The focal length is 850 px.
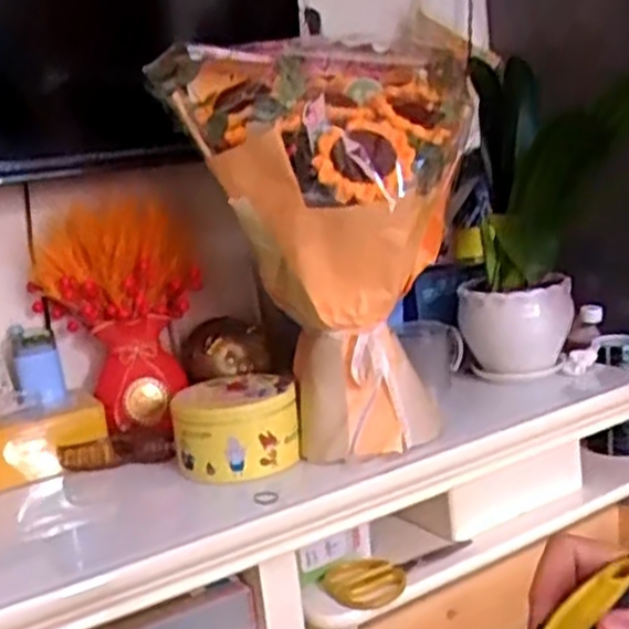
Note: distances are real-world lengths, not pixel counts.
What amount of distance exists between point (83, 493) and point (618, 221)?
0.737m

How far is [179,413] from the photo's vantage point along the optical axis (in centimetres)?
88.3

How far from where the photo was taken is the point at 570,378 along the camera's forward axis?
1.085 m

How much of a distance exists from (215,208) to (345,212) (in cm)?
29.7

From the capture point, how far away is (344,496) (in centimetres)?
81.5

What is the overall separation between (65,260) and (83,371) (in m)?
0.141

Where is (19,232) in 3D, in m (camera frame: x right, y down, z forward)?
(-0.339, -0.094, 0.981)

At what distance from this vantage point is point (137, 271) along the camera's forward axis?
0.957 m

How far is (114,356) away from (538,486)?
21.18 inches

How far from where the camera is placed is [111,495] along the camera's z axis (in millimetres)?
957

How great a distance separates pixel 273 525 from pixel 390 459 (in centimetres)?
16.3

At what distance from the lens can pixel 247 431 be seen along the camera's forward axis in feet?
2.789

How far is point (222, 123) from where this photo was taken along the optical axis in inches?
31.51

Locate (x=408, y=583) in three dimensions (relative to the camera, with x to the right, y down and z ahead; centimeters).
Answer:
(10.2, 29.1, 91.8)

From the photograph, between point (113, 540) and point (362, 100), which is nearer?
point (362, 100)

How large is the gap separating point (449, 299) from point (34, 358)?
0.519 m

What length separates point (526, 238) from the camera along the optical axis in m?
1.070

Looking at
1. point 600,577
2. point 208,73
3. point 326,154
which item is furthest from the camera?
point 208,73

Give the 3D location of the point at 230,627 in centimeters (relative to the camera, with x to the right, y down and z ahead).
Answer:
(-8.1, 30.3, 81.9)

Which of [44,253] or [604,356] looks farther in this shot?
[604,356]

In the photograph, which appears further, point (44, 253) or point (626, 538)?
point (626, 538)

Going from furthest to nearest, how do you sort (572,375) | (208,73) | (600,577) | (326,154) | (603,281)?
1. (603,281)
2. (572,375)
3. (208,73)
4. (326,154)
5. (600,577)

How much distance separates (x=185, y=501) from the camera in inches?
36.59
